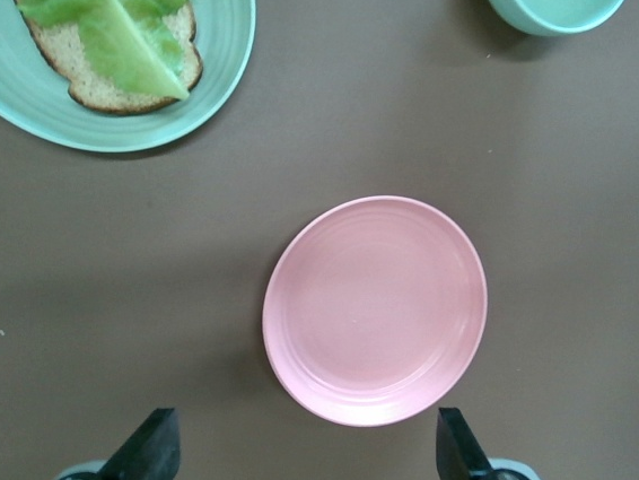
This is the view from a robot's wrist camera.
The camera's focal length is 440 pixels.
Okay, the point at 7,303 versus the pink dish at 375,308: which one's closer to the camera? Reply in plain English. The point at 7,303 is closer.
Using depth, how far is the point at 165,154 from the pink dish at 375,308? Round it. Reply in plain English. About 21 cm.
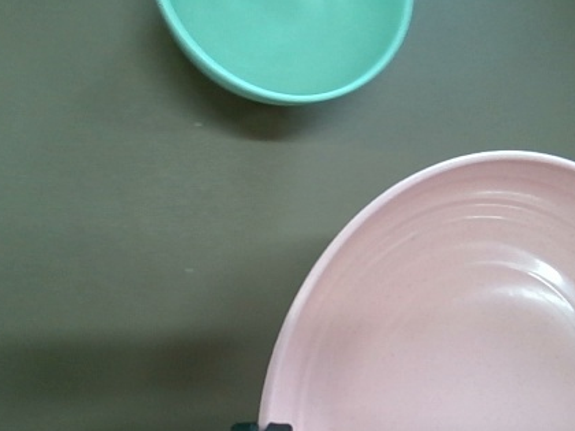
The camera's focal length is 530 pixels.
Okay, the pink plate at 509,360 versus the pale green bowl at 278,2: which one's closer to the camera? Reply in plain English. The pink plate is closer.
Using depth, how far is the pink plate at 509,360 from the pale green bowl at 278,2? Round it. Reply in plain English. About 23 cm.
